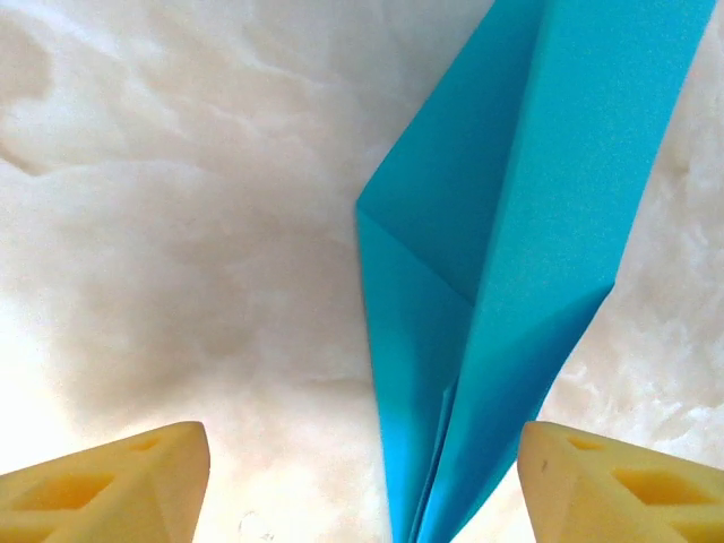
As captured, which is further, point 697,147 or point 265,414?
point 697,147

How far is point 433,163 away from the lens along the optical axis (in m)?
0.124

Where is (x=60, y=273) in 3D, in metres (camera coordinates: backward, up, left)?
(-0.095, 0.001, 0.065)

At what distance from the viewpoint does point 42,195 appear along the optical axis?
92 millimetres

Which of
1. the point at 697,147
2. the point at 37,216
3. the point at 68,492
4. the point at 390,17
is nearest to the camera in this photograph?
the point at 68,492

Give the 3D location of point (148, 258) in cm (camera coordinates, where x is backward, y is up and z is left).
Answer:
(-10.2, 0.4, 4.9)

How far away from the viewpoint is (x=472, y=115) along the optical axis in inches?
4.95

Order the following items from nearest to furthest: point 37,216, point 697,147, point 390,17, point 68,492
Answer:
point 68,492 → point 37,216 → point 390,17 → point 697,147

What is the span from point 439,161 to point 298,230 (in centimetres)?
4.5

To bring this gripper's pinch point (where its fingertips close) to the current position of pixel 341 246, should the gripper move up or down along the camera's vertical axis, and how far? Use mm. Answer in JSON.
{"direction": "up", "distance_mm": 43}

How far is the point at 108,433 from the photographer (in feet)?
0.346

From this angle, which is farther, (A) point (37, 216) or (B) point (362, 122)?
(B) point (362, 122)

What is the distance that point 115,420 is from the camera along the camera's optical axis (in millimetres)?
105

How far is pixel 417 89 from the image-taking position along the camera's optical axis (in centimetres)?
12.0

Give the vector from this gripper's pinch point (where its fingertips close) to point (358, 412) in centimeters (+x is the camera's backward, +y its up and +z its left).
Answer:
(-3.9, -0.5, 0.2)

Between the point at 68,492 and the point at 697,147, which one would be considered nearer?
the point at 68,492

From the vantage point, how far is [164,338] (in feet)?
0.350

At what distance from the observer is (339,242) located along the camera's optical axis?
0.120 meters

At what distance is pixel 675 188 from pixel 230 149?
0.166 meters

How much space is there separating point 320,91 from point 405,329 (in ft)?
0.226

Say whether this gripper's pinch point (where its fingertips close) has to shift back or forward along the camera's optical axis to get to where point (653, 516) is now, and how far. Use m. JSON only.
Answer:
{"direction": "back", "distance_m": 0.035}

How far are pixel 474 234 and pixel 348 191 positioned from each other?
41mm

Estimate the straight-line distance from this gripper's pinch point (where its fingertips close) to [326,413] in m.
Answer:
0.036

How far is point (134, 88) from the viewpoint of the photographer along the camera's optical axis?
0.310 ft

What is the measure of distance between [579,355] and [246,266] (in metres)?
0.128

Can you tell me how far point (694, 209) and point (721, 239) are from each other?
0.025m

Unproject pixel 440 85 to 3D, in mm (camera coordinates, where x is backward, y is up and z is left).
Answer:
(-121, 52, -21)
